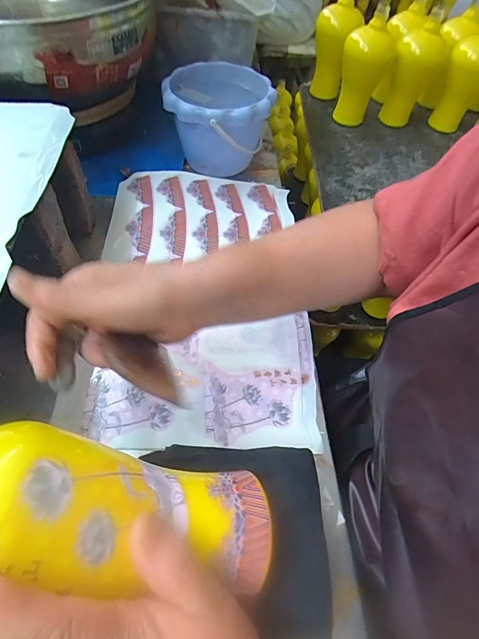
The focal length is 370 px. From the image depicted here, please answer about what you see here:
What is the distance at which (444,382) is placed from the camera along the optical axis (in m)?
0.22

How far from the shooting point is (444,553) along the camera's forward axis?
0.648 ft

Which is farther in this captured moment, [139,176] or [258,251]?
[139,176]

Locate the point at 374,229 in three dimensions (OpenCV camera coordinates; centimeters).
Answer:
(11.6, -7.7, 31.8)

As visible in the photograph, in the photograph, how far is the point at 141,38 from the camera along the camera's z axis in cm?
45.6

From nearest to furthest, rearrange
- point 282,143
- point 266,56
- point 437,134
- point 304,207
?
point 437,134
point 304,207
point 282,143
point 266,56

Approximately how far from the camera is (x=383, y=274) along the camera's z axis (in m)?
0.33

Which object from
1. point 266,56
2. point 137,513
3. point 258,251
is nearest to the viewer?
point 137,513

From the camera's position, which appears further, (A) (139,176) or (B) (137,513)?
(A) (139,176)

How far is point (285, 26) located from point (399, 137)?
1165 mm

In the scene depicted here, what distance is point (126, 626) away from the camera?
0.520 feet

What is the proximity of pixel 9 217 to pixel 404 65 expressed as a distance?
81.6 centimetres

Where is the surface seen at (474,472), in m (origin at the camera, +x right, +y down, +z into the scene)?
(0.124, 0.081, 0.195)

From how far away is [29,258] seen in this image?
0.39 m

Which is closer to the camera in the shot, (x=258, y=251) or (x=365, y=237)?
(x=258, y=251)

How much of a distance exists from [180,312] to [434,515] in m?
0.20

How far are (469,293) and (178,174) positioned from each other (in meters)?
0.44

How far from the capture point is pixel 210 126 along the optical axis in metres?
0.47

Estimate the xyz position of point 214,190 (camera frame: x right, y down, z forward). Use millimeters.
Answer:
(-37, -189, 545)

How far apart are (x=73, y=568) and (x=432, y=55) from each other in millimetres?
996

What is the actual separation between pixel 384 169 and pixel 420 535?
2.456ft

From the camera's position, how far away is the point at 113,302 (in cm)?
23.7

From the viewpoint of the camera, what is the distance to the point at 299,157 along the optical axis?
105.7cm
